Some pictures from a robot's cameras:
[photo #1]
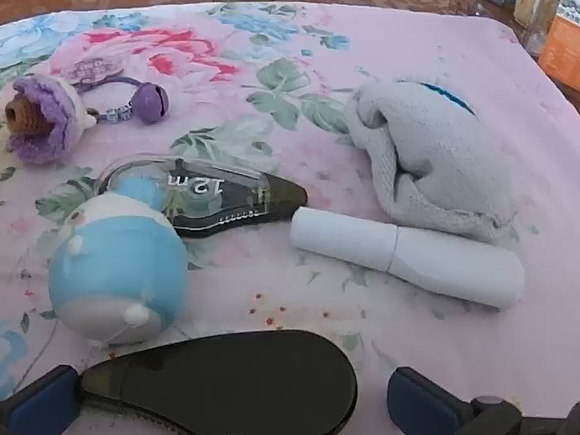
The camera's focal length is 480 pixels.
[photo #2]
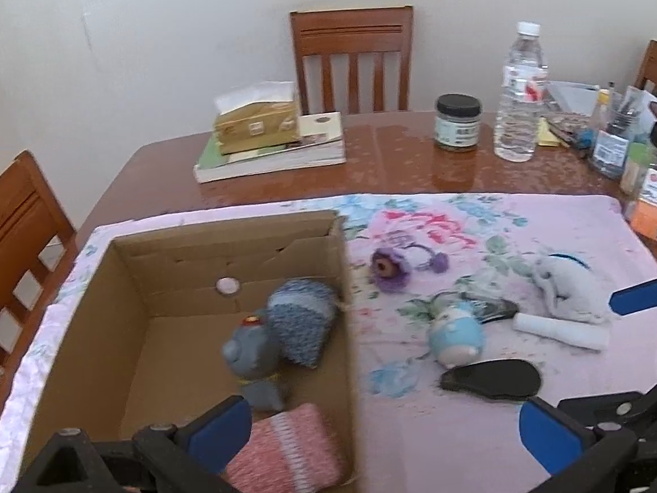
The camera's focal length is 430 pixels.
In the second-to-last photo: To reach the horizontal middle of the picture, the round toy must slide right.
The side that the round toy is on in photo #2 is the right.
